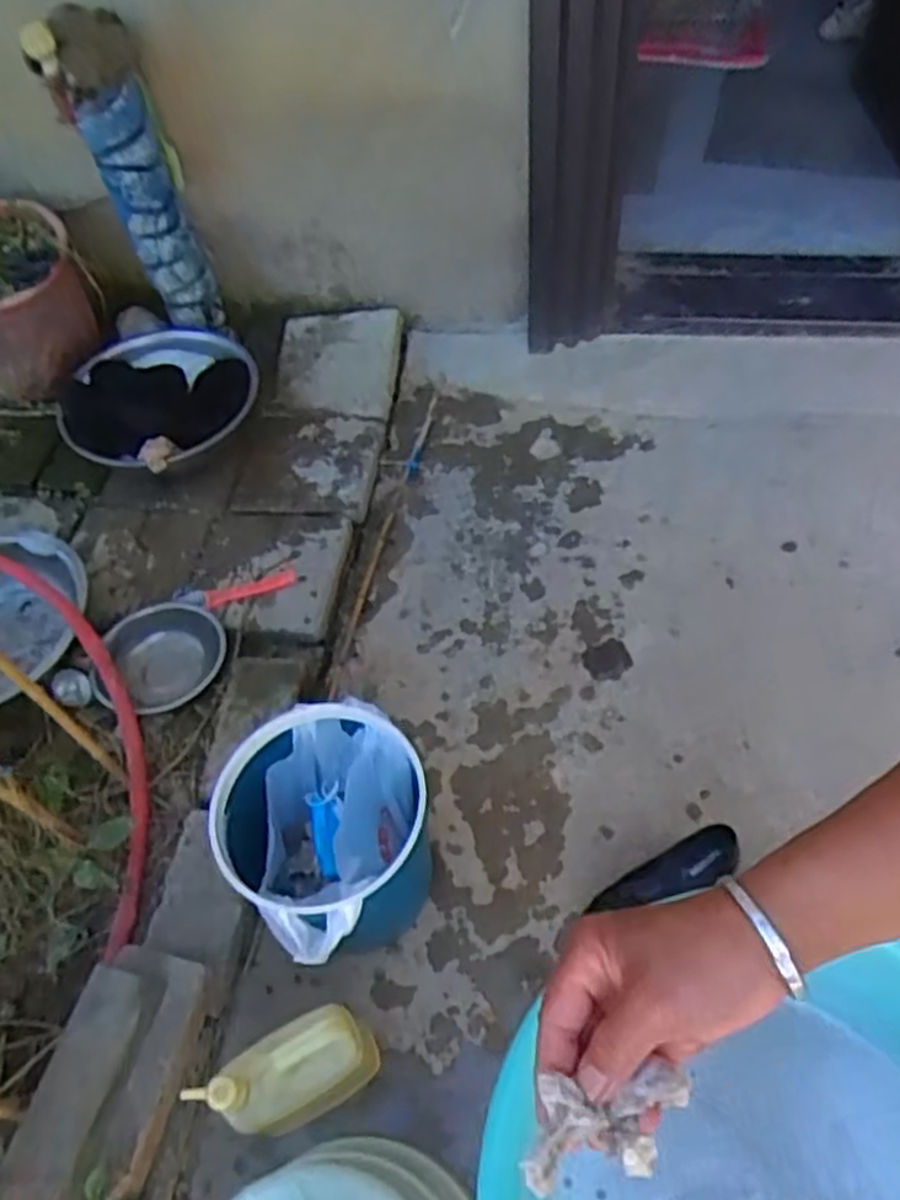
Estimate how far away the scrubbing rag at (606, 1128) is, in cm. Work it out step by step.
Edges: (536, 1093), (690, 1093)
Physical size ≈ 6.5 cm
Apparent size = 690 - 536 = 154 px
Focal length ≈ 830 px
Distance = focal length * physical size / apparent size = 830 * 6.5 / 154 = 35.0 cm
